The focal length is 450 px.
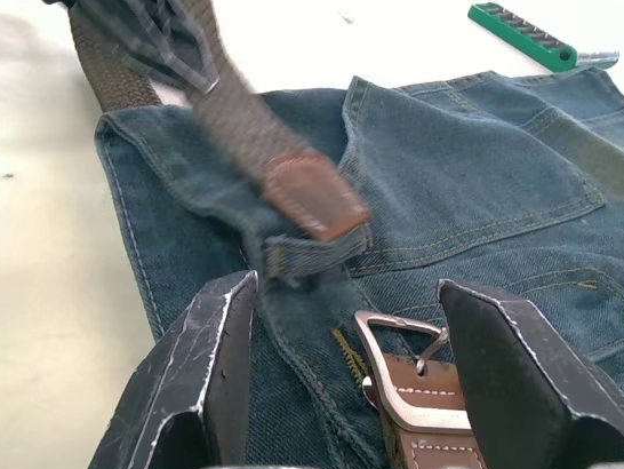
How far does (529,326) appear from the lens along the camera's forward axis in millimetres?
71

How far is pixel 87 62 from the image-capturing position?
0.21 metres

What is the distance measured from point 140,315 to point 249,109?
0.08 metres

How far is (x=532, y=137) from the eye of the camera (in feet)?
0.97

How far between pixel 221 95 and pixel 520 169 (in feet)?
0.61

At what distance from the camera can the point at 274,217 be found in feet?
0.51

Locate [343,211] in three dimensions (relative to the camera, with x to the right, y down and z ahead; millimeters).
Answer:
(11, -8, 153)

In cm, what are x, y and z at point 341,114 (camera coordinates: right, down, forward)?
(1.6, -6.4, 24.2)

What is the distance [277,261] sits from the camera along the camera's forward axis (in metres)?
0.15

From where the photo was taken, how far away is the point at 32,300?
14.2cm

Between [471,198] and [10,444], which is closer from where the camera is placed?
[10,444]

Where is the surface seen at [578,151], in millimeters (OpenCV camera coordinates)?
(186, -58, 304)

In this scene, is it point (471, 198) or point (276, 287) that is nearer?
point (276, 287)

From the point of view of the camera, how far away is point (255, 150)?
0.16 m

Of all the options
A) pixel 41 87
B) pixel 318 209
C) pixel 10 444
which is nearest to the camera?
pixel 10 444

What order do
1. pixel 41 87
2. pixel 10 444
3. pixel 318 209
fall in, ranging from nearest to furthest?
pixel 10 444 → pixel 318 209 → pixel 41 87

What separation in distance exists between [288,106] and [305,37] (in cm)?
14.6

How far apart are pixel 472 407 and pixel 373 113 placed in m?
0.19

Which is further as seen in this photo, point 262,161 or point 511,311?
point 262,161

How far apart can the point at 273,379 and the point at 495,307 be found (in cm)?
7.8

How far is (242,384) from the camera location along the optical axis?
78mm

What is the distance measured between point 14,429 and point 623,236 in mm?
278

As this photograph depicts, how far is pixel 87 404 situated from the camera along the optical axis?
124 mm
